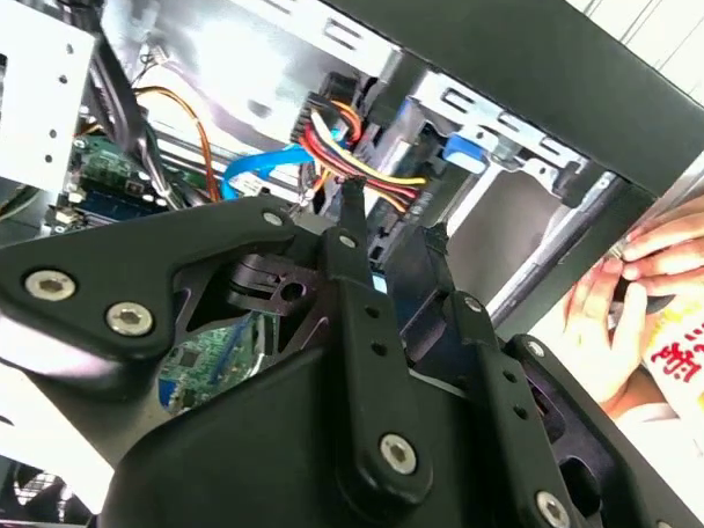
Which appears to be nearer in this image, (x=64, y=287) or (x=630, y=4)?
(x=64, y=287)

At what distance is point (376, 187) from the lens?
0.627 feet

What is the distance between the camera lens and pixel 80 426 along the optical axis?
6.1cm

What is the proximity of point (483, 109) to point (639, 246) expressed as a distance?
331mm

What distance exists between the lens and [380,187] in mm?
192

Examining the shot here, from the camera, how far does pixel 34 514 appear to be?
319 millimetres

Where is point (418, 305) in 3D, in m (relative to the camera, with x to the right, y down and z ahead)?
(0.019, 0.012, 0.133)

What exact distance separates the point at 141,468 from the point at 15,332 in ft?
0.083

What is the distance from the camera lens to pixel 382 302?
9.5 centimetres

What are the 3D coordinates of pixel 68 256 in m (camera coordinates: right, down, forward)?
(-0.044, -0.001, 0.070)

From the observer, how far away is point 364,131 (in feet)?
0.796

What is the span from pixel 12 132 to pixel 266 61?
18.2 cm

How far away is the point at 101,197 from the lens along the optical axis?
31.0 cm

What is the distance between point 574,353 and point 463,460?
45.3cm

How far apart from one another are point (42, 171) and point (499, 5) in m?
0.165

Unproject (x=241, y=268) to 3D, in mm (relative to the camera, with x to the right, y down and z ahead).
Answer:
(-25, 1, 105)

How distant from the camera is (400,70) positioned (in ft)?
0.500

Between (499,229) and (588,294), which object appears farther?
(588,294)

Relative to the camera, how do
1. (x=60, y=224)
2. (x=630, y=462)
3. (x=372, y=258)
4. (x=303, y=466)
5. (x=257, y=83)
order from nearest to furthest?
(x=303, y=466), (x=630, y=462), (x=372, y=258), (x=257, y=83), (x=60, y=224)

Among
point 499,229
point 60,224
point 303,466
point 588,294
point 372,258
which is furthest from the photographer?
point 588,294

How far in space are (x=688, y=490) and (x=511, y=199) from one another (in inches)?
23.93

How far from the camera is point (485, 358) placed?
0.096 meters
